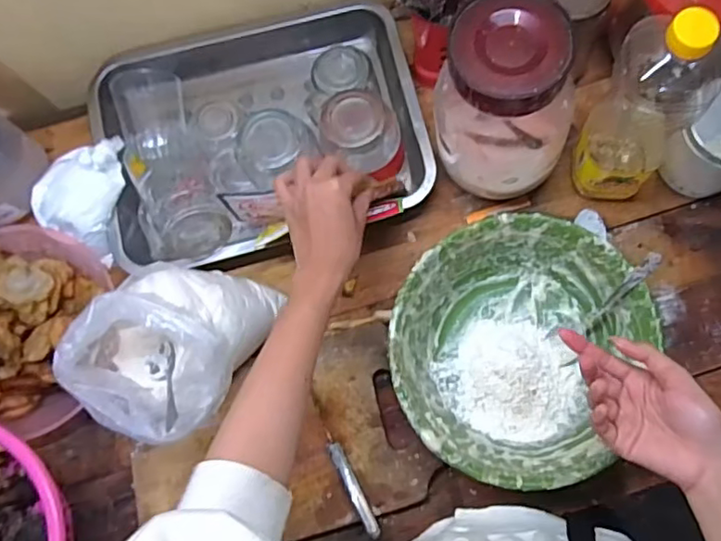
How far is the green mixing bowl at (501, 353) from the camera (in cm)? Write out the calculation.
Edges: (524, 211), (524, 491)
Real size ≈ 26.7 cm
Size in the image = 491 - 211 = 280 px
Focal length ≈ 590 px
Depth = focal length · real size / size in the image = 590 · 26.7 / 280 = 56.3 cm
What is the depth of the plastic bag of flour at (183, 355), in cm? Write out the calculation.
Edges: (220, 271), (111, 430)
Real size ≈ 17.5 cm
Size in the image = √((220 - 111)² + (430 - 271)²) = 193 px
Depth = focal length · real size / size in the image = 590 · 17.5 / 193 = 53.5 cm
